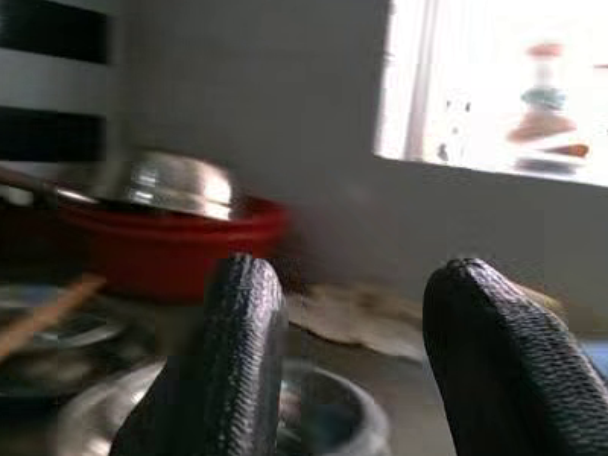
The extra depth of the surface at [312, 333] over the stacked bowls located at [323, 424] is 300 millimetres.
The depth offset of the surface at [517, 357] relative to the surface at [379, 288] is -756 millimetres.
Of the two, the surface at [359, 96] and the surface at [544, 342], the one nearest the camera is the surface at [544, 342].
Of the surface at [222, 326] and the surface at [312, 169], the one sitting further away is the surface at [312, 169].
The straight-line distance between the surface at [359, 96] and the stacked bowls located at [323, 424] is 552 millimetres.
